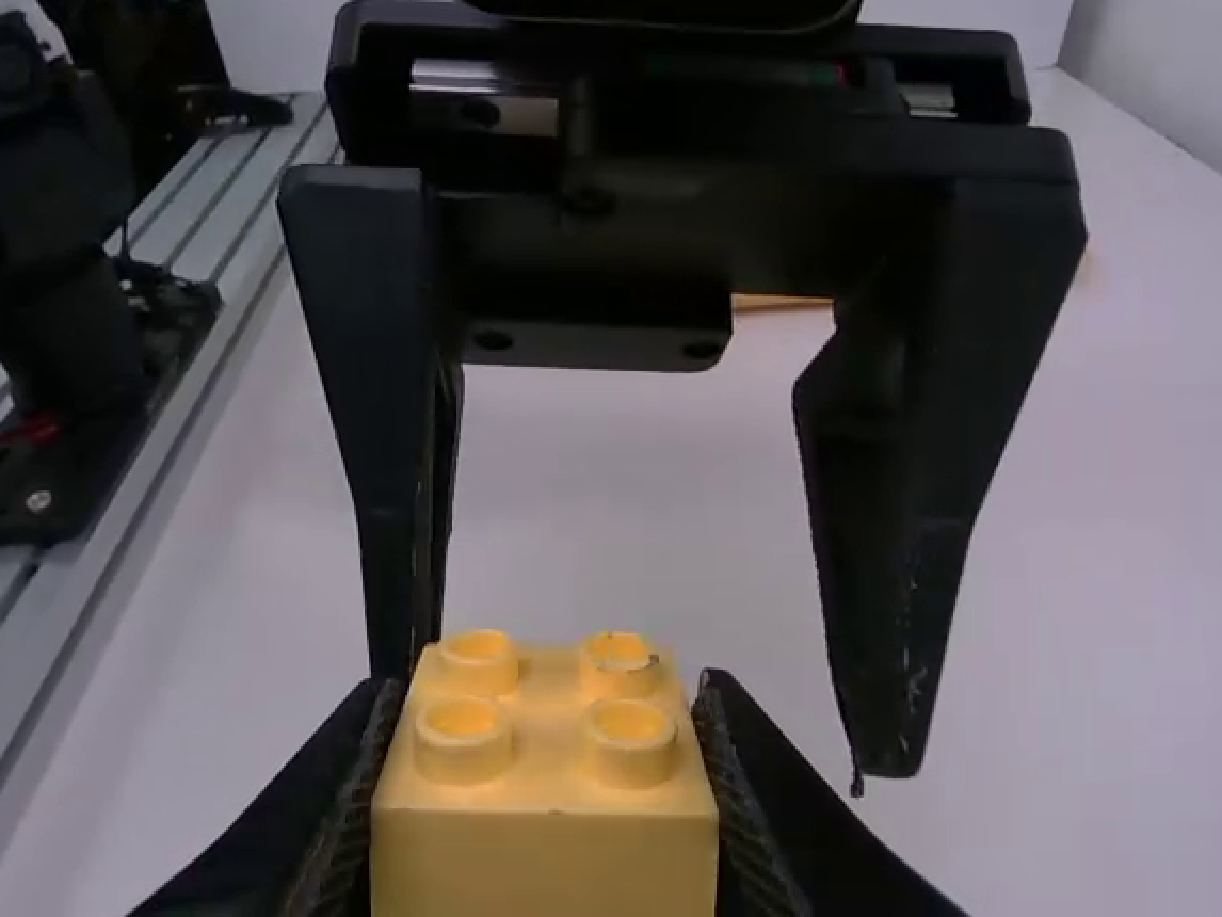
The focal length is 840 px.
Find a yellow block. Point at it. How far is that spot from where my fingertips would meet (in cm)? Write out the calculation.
Where the fingertips would meet: at (548, 721), depth: about 9.5 cm
Yellow block: at (547, 790), depth: about 7.6 cm
Ahead = object depth - fingertip depth = 7.6 - 9.5 = -1.9 cm
Right of the fingertips: about 0.0 cm
Down from the fingertips: about -0.1 cm
Distance = sqrt(ahead^2 + right^2 + down^2) = sqrt((-1.9)^2 + 0.0^2 + (-0.1)^2) = 1.9 cm
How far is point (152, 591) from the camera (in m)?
0.371
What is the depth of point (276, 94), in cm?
80.6
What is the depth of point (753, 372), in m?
0.452
